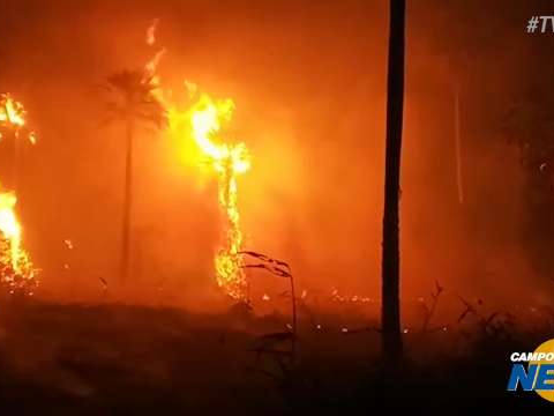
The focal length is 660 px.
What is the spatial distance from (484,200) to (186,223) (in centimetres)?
3029

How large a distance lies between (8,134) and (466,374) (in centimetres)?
5566

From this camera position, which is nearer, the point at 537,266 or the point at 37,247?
the point at 537,266

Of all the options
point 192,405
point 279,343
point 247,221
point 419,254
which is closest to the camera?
point 192,405

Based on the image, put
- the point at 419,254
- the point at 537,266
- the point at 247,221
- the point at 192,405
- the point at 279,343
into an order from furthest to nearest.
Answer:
the point at 247,221 → the point at 419,254 → the point at 537,266 → the point at 279,343 → the point at 192,405

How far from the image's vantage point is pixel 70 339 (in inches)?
686

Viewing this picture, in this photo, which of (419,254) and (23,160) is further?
(23,160)

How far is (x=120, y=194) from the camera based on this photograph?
69130 mm

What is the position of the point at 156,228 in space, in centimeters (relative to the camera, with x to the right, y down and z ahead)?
(-1096, 183, 5945)

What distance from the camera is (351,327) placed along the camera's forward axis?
20.7m

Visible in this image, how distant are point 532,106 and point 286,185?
1110 inches

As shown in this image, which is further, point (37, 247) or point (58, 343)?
point (37, 247)

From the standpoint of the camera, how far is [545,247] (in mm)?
45617

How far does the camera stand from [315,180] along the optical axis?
72.0 metres

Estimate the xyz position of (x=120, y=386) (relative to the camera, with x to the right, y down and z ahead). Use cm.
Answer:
(-305, 348, 1276)

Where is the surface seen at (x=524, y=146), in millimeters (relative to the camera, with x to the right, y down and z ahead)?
(18211, -4544, 48706)

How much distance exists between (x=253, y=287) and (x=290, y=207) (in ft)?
92.3

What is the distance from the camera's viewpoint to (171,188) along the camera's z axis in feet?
220

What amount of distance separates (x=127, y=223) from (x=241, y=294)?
12.9m

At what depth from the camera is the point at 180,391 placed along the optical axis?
12.6 metres

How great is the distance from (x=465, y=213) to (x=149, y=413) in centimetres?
5887

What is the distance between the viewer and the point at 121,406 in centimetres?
1157

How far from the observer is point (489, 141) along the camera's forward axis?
72.1 meters
